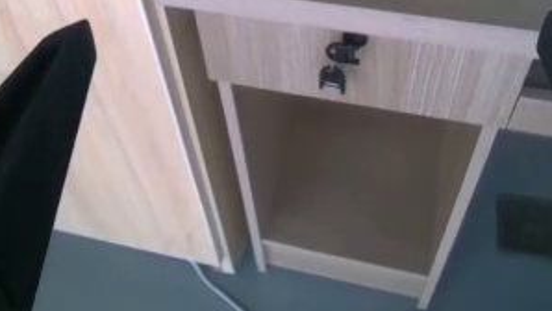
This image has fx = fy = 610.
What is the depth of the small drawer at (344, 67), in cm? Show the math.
Real size ≈ 28.2 cm
Edge pixels: (205, 48), (517, 92)
Apparent size = √((517 - 205)² + (92 - 48)²) = 315 px
Distance from the camera = focal length · real size / apparent size = 610 · 28.2 / 315 = 54.6 cm
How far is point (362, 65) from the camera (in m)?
0.54
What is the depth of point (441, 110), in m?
0.57
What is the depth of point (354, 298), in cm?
101.6
